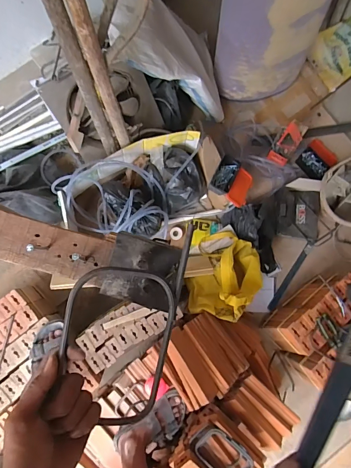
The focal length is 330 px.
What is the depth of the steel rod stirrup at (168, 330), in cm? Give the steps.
Edges: (190, 222), (147, 413)
Actual size: about 19.9 cm
Size in the image = sqrt((190 - 147)^2 + (413 - 222)^2) = 196 px
Distance from the camera = focal length * actual size / size in the image = 330 * 19.9 / 196 = 33.5 cm
